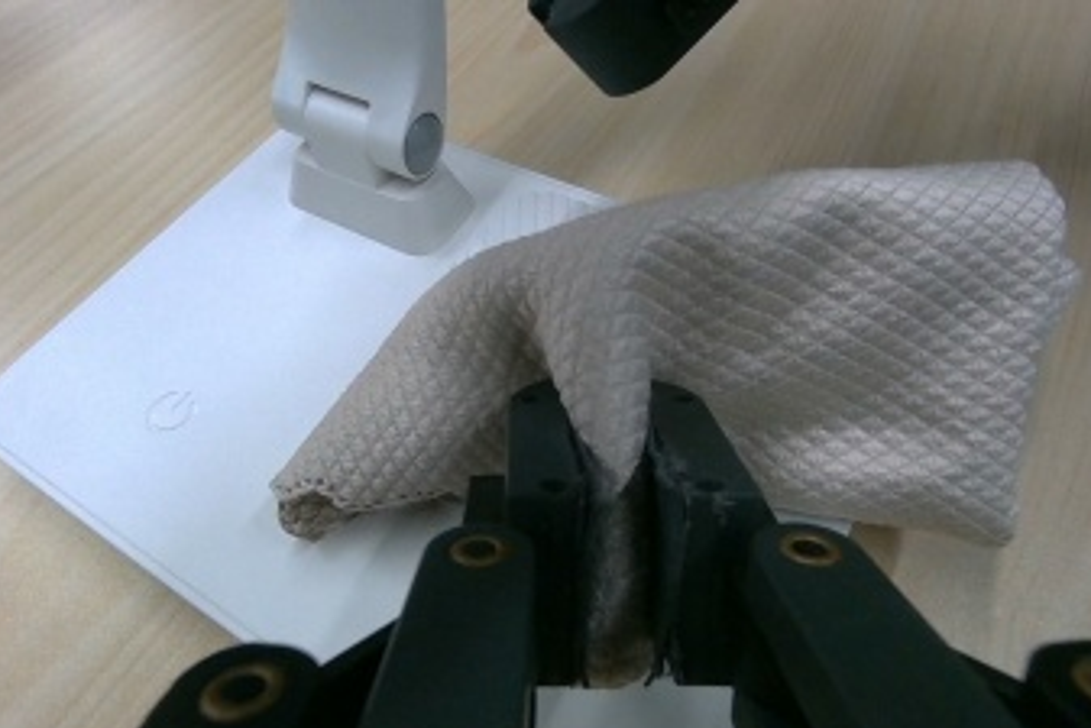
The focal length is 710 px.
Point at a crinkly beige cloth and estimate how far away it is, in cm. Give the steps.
Location: (843, 299)
Edges: (384, 346), (1038, 353)
Span in pixels = √((1038 - 384)² + (353 - 346)²) = 654 px
Real span ≈ 8.9 cm
Distance = focal length × real span / span in pixels = 710 × 8.9 / 654 = 9.7 cm
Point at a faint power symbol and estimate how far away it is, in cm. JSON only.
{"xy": [169, 412], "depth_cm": 14.5}
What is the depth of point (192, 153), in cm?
22.0
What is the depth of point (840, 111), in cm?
21.2
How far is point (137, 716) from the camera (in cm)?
12.5
